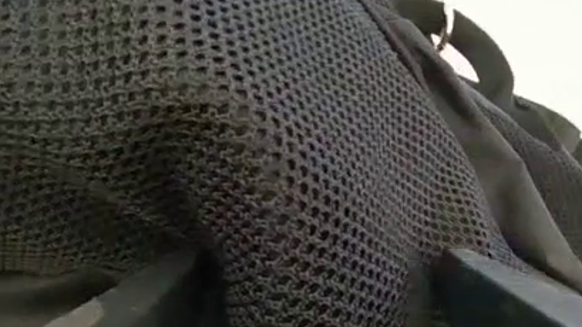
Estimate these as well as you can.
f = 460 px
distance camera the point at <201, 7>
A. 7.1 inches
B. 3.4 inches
B
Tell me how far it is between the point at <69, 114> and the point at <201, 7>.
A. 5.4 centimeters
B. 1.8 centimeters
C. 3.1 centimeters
C
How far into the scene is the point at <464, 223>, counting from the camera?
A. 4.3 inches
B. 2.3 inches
A
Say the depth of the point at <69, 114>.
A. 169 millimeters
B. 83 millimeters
B
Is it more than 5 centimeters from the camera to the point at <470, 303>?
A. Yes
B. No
A
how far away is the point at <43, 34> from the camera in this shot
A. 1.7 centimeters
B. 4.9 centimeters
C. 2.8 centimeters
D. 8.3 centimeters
D
